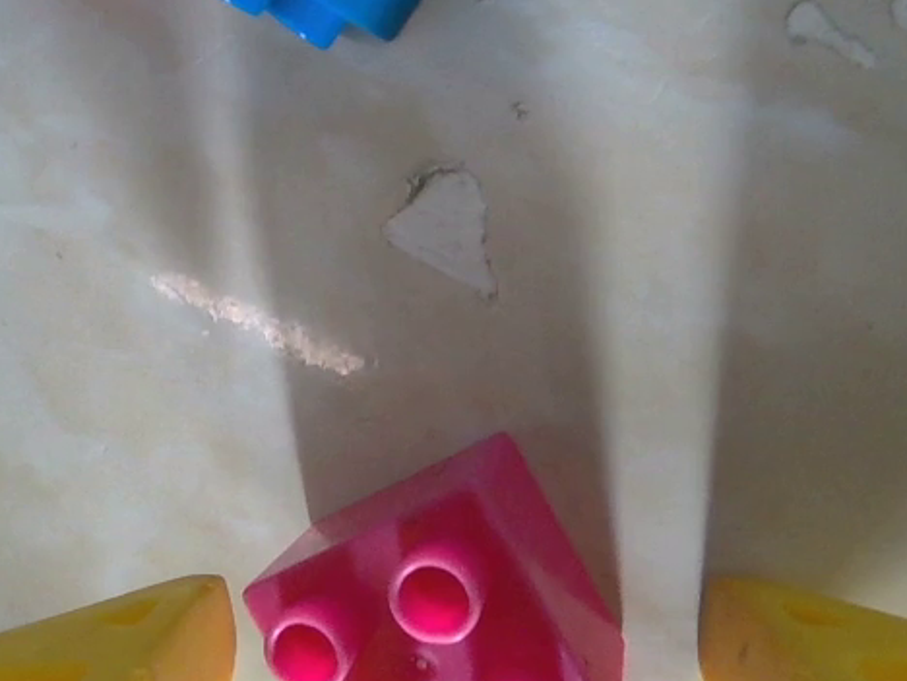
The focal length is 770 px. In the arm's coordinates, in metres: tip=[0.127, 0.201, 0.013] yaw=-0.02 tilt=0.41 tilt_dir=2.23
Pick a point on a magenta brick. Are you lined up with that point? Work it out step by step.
Magenta brick: pixel (437, 639)
Spot straight below the gripper: (470, 614)
Error right in the picture ≈ 0.002 m
Error up in the picture ≈ 0.008 m (measured parallel to the ground, though from here the point appears below the landing spot)
Picture right, in the arm's axes = (cos(yaw), sin(yaw)) = (cos(-0.02), sin(-0.02)) = (1.000, -0.020)
Picture up, in the arm's axes = (-sin(yaw), cos(yaw)) = (0.020, 1.000)
Move = error right * picture right + error up * picture up = 0.002 * (1.000, -0.020) + 0.008 * (0.020, 1.000) = (0.002, 0.008) m
Target = tip + move = (0.127, 0.201) + (0.002, 0.008) = (0.129, 0.209) m
Length of the move = sqrt(0.002^2 + 0.008^2) = 0.008 m
Lined up (within 0.02 m)? 0.008 < 0.02, so yes
